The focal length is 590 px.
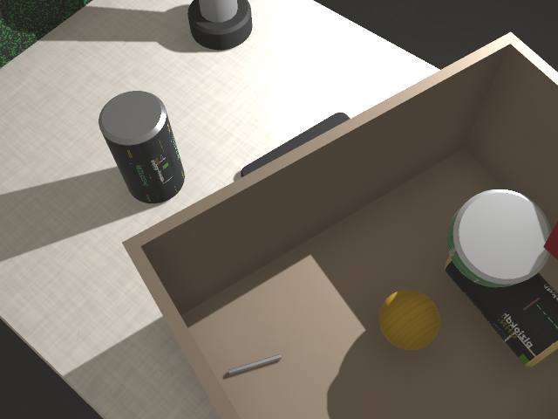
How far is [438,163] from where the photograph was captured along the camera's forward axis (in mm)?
679

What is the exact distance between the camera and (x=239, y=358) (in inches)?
22.59

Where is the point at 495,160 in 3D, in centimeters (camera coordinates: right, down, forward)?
(23.8, -5.4, 64.8)

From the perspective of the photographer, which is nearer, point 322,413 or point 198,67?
point 322,413

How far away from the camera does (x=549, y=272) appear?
0.61 m

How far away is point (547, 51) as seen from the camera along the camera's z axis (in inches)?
70.91

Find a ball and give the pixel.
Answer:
(409, 319)

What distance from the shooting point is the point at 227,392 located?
558mm

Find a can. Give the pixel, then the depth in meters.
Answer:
(499,238), 0.513 meters

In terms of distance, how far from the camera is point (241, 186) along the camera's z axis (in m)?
0.47

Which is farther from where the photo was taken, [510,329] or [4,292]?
[4,292]

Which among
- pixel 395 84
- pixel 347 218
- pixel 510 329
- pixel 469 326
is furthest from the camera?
pixel 395 84

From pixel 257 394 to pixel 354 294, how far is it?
0.456 feet

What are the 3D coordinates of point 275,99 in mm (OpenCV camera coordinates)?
(-5, -137, 733)

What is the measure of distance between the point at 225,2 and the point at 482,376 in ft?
1.70

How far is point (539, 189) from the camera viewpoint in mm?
609

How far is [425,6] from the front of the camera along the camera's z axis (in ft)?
6.25

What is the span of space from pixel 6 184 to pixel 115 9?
0.30 metres

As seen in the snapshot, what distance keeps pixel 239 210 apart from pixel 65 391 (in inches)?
40.73
